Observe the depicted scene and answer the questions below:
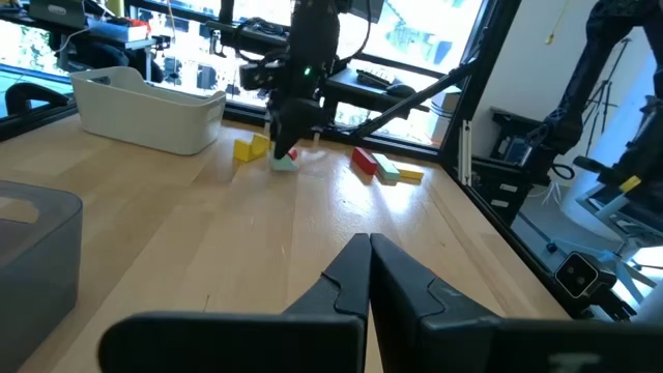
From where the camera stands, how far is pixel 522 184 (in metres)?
0.857

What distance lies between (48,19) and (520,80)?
3689 millimetres

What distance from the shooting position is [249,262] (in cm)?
34.8

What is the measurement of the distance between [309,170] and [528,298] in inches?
14.89

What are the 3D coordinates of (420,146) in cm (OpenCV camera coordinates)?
(21.2, -10.6, 83.1)

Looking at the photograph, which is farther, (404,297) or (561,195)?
(561,195)

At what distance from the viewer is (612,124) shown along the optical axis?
3.288 metres

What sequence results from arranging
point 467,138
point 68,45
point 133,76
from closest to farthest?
1. point 133,76
2. point 467,138
3. point 68,45

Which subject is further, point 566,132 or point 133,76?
point 566,132

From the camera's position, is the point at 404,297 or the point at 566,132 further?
the point at 566,132

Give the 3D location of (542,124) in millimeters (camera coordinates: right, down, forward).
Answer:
(520, -161, 832)

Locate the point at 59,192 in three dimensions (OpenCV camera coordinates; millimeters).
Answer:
(-206, 2, 248)

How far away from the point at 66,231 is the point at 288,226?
0.239 metres

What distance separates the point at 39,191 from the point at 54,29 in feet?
6.711

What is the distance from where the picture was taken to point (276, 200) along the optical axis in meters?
0.474

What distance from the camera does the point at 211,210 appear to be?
1.361 feet

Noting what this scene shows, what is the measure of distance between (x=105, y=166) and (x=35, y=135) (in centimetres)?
12.8

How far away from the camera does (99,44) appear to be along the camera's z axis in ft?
5.916

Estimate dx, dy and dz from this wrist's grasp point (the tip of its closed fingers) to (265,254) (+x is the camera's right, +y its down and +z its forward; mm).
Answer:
(-85, 52, 255)

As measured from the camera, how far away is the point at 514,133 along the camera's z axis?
11.630 ft

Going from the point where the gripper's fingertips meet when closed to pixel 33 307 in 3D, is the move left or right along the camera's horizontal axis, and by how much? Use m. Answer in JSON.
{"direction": "left", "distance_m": 0.192}

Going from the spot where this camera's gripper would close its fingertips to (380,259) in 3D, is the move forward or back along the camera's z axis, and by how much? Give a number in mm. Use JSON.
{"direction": "back", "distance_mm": 27}

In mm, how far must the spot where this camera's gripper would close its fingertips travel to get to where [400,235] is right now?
372

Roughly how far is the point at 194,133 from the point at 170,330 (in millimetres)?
526

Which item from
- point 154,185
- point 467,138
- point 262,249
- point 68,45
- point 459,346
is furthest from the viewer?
point 68,45

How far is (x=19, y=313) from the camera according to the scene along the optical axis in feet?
0.626

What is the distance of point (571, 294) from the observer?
41.1cm
